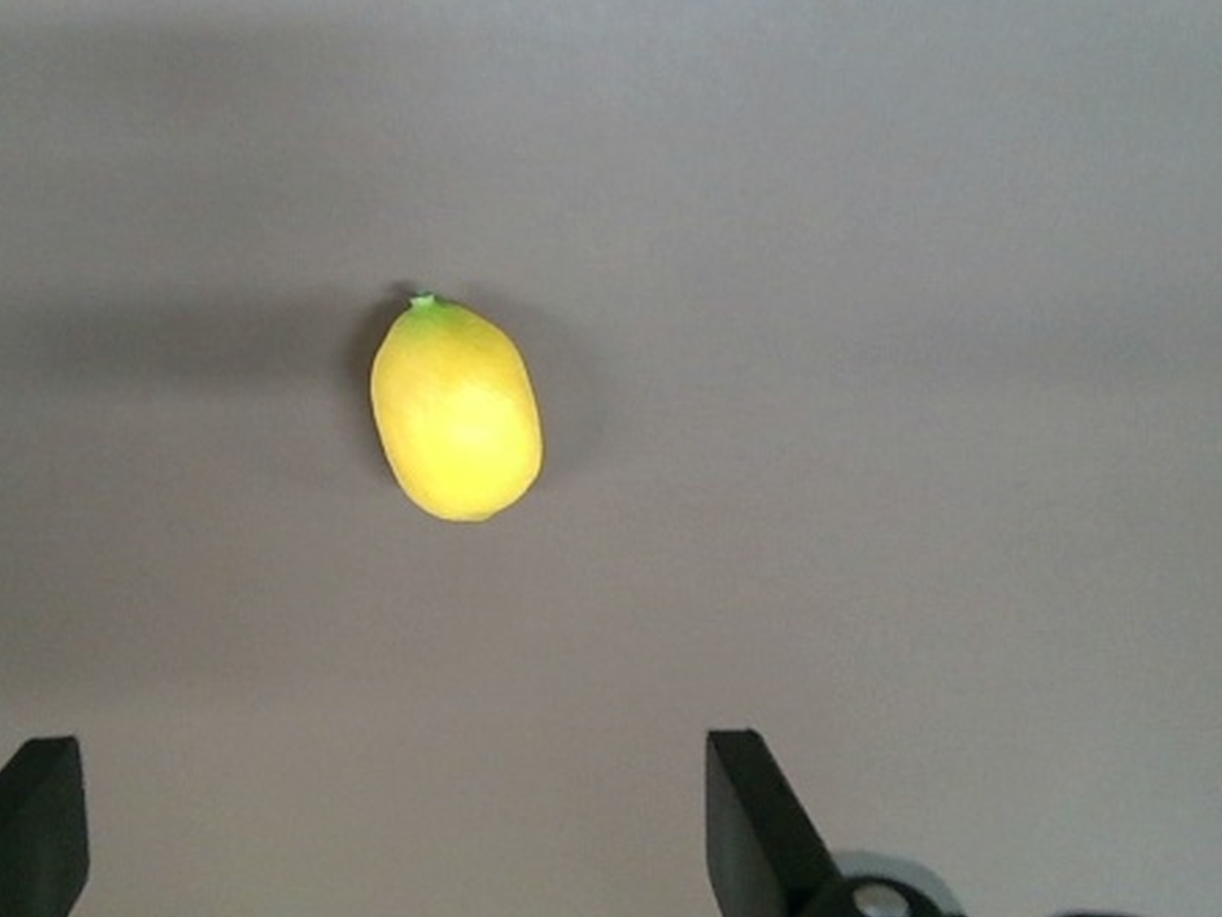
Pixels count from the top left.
How long do you think the lemon is, in centimeters? A rough figure will do. Don't use digits. -> Nine centimetres.
8.4 centimetres: is the lemon wider than that? Return a boolean. -> False
